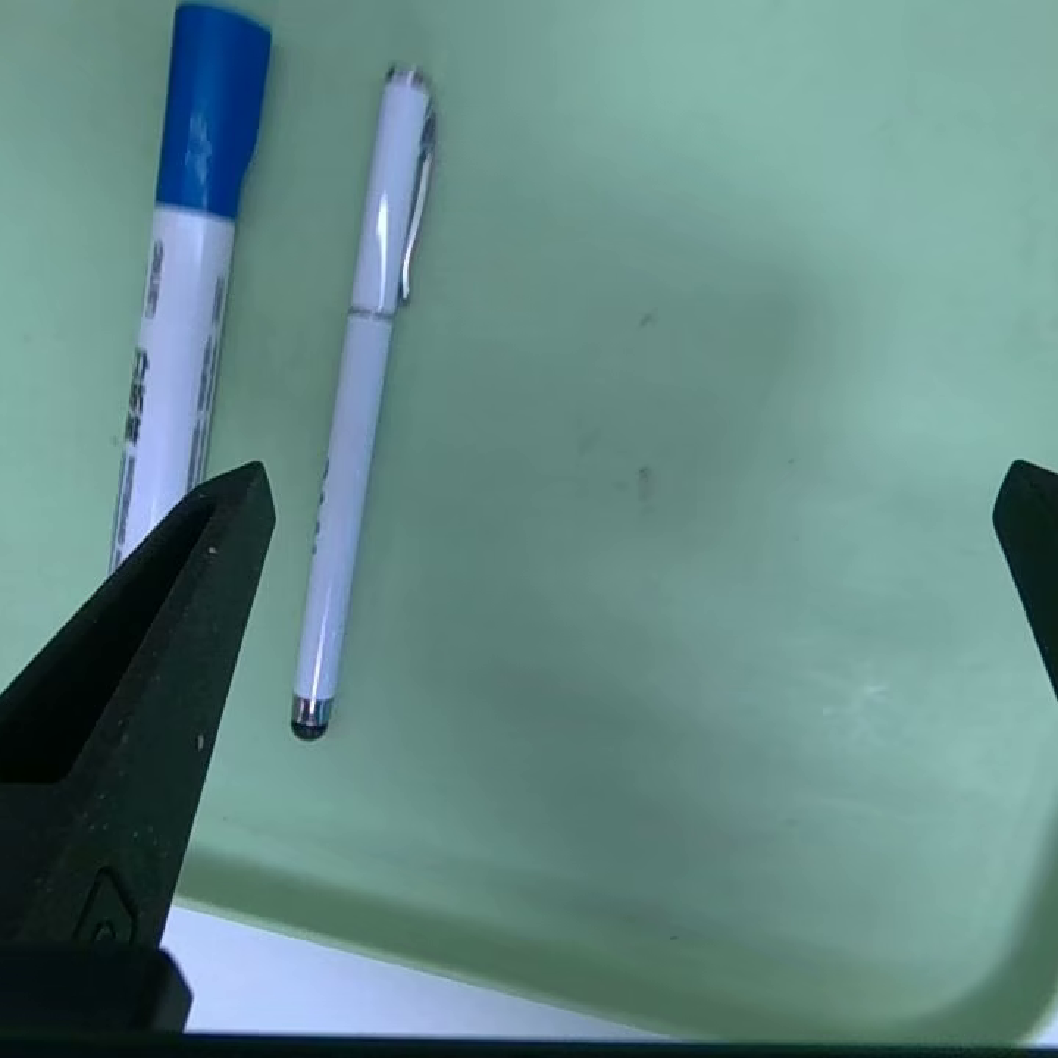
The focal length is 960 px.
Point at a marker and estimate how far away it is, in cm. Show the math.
Location: (229, 78)
Edge pixels: (146, 285), (225, 295)
Size in pixels = √((225 - 146)² + (295 - 285)²) = 80 px
Actual size ≈ 1.5 cm
Distance = focal length · actual size / size in pixels = 960 · 1.5 / 80 = 18.0 cm
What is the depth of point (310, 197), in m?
0.197
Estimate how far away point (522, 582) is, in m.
0.202
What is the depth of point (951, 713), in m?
0.198
